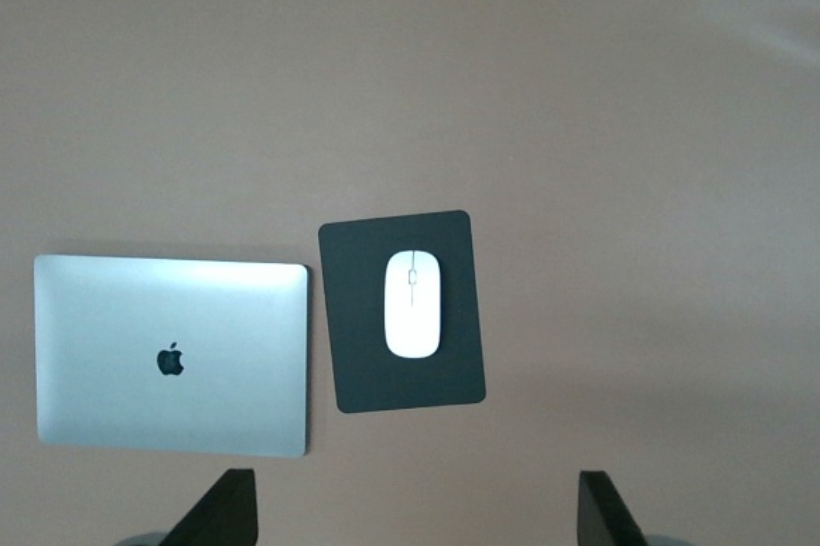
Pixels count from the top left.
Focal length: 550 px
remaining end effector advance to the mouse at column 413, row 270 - 411 mm
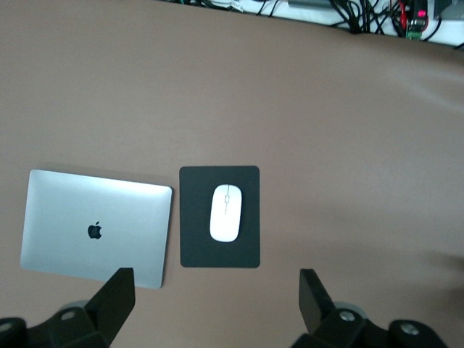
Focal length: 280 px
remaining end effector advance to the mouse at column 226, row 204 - 388 mm
